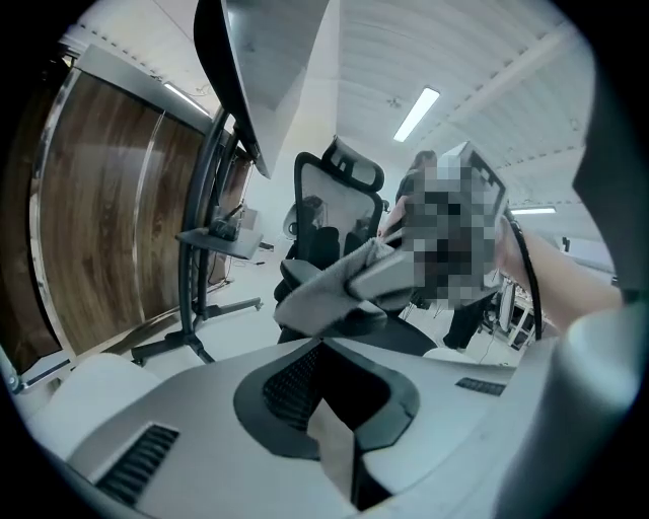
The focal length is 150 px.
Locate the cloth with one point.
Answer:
(326, 288)

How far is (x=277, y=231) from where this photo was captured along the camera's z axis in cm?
331.7

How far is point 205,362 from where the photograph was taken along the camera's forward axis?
0.506 metres
